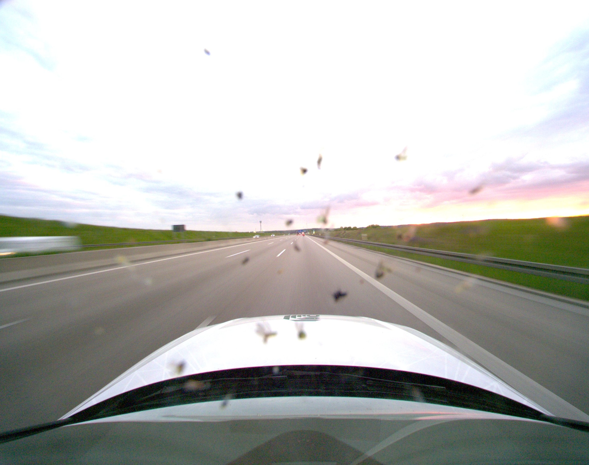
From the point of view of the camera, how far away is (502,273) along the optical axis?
261 inches

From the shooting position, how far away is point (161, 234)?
54050mm

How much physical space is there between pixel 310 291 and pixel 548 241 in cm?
910

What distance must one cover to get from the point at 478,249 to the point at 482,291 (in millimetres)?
6156

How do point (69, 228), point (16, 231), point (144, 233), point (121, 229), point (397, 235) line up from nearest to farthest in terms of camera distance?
point (397, 235), point (16, 231), point (69, 228), point (121, 229), point (144, 233)

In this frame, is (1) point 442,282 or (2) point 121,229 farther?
(2) point 121,229

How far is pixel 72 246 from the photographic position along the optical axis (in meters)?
17.4

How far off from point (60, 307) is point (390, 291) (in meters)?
7.57

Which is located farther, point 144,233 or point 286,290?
point 144,233

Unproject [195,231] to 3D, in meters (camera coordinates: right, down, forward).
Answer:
(-34.64, 0.01, 74.22)

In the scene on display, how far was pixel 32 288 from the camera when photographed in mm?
6651

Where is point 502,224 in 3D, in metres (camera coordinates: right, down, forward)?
(10.02, -0.31, 10.86)

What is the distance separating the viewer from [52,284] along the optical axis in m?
7.25

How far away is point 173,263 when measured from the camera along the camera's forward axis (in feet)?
39.8

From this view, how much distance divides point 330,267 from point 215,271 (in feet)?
15.9

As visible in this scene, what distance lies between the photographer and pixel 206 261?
12667 millimetres

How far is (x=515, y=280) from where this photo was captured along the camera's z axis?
20.6 feet

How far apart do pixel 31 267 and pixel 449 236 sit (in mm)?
20161

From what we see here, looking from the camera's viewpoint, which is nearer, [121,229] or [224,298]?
[224,298]

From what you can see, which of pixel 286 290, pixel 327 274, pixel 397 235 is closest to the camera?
pixel 286 290

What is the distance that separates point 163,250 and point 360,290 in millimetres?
15616

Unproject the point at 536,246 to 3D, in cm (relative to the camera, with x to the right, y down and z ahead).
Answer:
(872, 56, 809)

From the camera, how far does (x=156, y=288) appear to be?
6433mm
